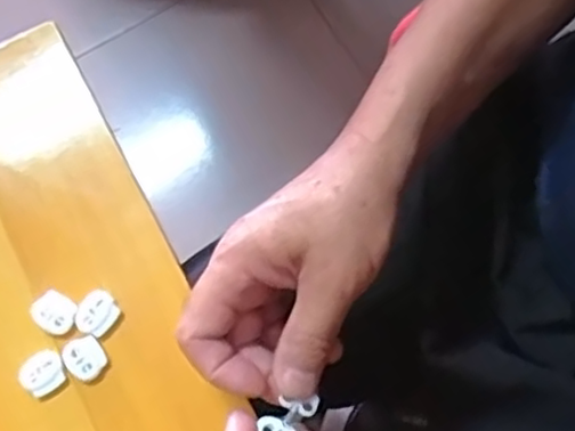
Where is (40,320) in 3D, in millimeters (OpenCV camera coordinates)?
(-129, 55, 389)

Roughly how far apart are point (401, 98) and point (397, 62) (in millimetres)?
23

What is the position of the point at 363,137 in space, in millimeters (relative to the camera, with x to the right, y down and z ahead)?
(36, -37, 344)

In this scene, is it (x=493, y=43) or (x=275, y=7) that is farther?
(x=275, y=7)

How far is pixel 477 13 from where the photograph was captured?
0.363 metres

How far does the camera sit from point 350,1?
1040 millimetres

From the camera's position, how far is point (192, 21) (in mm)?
996

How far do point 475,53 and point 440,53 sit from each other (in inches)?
0.89

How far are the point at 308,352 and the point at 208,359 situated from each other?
0.151 ft

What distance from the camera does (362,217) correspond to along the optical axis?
0.332m

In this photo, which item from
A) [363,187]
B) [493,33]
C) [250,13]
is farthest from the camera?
[250,13]

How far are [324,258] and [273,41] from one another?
29.85 inches

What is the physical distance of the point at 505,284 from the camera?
0.432 metres

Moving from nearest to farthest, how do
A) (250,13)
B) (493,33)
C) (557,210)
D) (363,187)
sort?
(363,187) → (493,33) → (557,210) → (250,13)

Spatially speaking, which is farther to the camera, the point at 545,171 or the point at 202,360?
the point at 545,171

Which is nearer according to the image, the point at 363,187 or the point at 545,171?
the point at 363,187

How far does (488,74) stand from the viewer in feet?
1.240

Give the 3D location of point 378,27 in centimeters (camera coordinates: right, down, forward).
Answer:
(13.2, -27.3, 105.9)

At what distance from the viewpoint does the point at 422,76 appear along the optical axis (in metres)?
0.351

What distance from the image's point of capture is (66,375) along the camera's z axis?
382 mm

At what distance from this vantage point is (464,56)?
0.363m

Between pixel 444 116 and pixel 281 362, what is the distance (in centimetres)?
14.5

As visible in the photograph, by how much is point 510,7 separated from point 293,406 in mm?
227
